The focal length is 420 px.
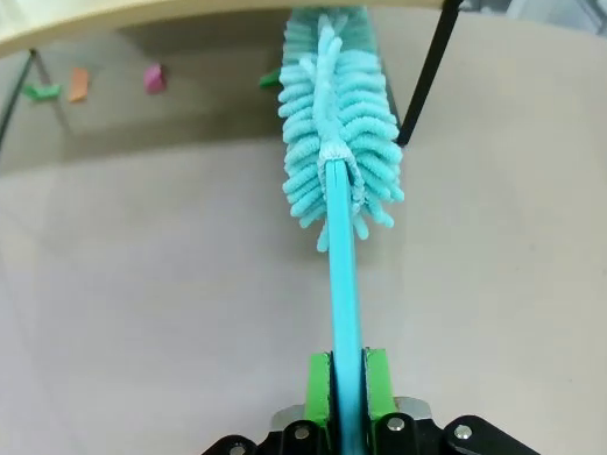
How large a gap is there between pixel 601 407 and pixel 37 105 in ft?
1.970

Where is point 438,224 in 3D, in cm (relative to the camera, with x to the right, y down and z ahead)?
(10.8, -0.3, 32.8)

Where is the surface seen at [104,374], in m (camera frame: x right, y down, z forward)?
(-0.144, 0.103, 0.268)

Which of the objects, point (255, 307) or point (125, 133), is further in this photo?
point (125, 133)

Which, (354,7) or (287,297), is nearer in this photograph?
(354,7)

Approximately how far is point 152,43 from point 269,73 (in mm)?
138

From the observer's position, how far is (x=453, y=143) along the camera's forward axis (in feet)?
1.180

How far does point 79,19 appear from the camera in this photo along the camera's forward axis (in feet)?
0.660

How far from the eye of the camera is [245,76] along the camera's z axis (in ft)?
1.247

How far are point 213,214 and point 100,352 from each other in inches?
5.32

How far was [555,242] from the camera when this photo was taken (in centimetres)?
32.7

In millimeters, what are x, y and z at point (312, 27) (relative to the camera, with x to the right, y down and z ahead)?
(5, -114, 223)

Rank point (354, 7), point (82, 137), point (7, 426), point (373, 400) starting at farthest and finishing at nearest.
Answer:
1. point (82, 137)
2. point (7, 426)
3. point (354, 7)
4. point (373, 400)

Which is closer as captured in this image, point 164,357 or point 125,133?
point 164,357

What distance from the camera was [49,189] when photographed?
325 millimetres

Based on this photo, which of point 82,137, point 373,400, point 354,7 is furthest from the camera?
point 82,137

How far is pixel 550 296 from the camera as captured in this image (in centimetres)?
30.7

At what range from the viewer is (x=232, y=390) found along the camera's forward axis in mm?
270

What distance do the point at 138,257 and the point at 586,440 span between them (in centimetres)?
39.0

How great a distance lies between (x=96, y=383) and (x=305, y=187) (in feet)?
0.683

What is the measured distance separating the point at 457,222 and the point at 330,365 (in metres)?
0.232

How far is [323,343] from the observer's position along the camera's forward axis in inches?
11.27

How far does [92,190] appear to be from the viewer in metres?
0.326
